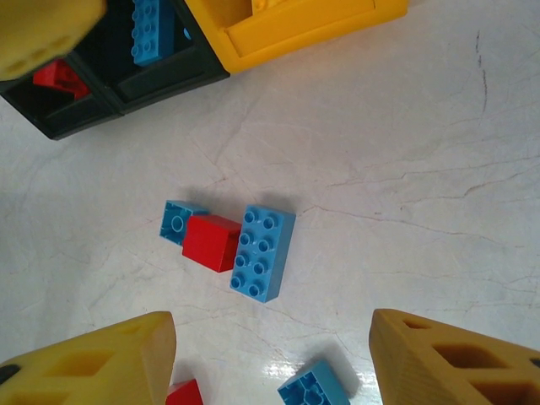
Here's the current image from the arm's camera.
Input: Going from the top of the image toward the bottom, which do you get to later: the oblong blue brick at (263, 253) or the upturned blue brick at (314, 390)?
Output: the upturned blue brick
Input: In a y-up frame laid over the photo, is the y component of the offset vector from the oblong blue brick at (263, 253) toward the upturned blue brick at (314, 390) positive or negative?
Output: negative
